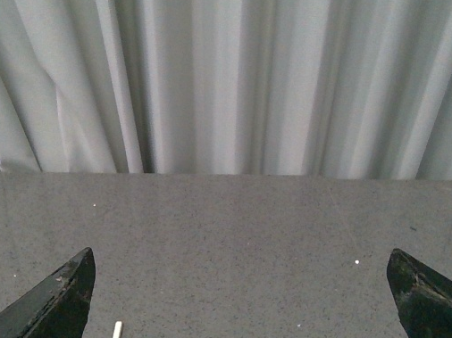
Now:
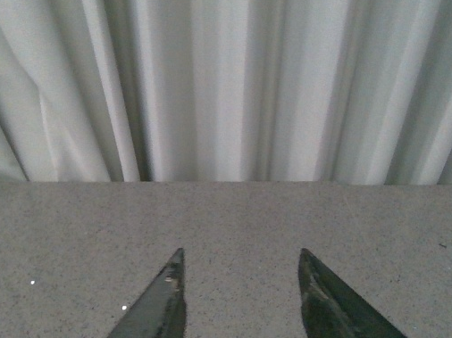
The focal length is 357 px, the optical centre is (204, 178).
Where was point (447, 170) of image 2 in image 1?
[425, 166]
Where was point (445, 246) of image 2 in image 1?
[415, 229]
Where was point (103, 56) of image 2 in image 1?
[113, 58]
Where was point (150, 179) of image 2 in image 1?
[152, 171]
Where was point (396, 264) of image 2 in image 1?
[369, 243]
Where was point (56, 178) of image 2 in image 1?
[67, 169]
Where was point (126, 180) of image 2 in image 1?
[131, 172]
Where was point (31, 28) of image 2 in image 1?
[51, 32]
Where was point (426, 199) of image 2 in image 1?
[403, 190]
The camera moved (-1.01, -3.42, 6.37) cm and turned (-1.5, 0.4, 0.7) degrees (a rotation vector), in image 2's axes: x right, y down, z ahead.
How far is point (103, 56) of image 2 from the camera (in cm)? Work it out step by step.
Same point in image 1: (113, 58)
Lens distortion: small
Corrected for the turn = (113, 58) rotated by (1.5, -0.4, -0.7) degrees = (108, 48)
Parallax in y = 48 - 56 = -8 px, too small to triangulate
Depth ~ 51.4 cm
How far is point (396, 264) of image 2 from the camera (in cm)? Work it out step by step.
Same point in image 1: (369, 243)
Lens distortion: small
Corrected for the turn = (369, 243) rotated by (1.5, -0.4, -0.7) degrees = (366, 231)
Parallax in y = 231 - 264 = -33 px
Pixels from centre = 231 - 178 = 53 px
Depth = (focal length * move down - pixels from centre * move ahead) / parallax = (357 * (-3.42) - 53 * 6.37) / (-33) = (-1220.94 - 337.61) / (-33) = -1558.55 / (-33) = 47.2 cm
